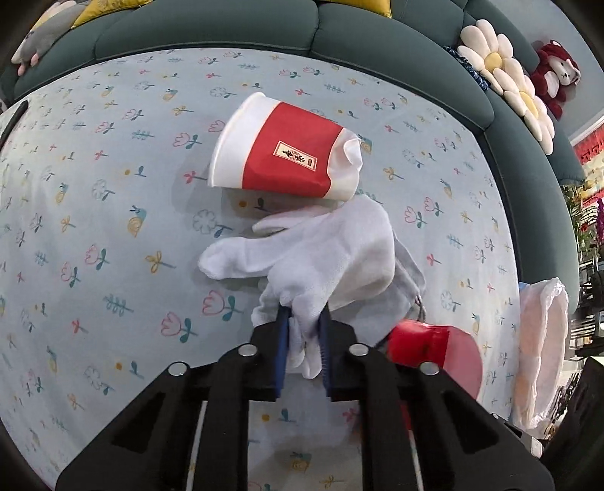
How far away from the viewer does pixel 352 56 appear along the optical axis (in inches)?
18.00

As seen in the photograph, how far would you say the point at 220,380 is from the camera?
6.0cm

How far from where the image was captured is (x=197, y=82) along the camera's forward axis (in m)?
0.17

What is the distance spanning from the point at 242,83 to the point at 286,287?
20.3 centimetres

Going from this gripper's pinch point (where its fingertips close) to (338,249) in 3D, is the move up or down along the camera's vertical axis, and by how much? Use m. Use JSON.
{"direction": "up", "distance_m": 0.032}

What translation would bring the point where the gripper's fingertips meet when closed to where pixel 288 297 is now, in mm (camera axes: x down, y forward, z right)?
(-10, -22, -7)

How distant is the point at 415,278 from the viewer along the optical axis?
0.15 meters

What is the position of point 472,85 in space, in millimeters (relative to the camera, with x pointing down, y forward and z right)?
(-574, 517, 612)

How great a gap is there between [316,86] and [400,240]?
178 millimetres

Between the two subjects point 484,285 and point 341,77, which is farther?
point 341,77

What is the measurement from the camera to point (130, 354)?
4.00 inches

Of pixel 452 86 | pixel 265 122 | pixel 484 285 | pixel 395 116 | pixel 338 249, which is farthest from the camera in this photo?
pixel 452 86

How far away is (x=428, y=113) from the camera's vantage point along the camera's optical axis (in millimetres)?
249

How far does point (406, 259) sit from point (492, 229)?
173 mm

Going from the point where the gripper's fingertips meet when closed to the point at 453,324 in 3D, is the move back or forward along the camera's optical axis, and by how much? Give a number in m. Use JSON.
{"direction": "forward", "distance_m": 0.030}

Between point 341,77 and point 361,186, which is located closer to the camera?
point 361,186

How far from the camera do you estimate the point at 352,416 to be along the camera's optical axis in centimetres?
12.2

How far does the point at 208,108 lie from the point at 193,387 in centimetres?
20.4

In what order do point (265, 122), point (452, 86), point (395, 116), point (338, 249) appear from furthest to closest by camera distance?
point (452, 86), point (395, 116), point (265, 122), point (338, 249)

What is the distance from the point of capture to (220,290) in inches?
5.10

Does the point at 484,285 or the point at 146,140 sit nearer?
the point at 146,140

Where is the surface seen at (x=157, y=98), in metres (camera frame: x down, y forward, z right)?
(-0.141, 0.158, -0.140)

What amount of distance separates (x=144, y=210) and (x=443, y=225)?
0.24 meters

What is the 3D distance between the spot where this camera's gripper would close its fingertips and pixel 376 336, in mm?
52

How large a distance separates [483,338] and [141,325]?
28.6 centimetres

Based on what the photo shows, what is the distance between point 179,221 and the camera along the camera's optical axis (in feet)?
0.44

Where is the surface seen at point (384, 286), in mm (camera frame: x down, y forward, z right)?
(23, 125, 46)
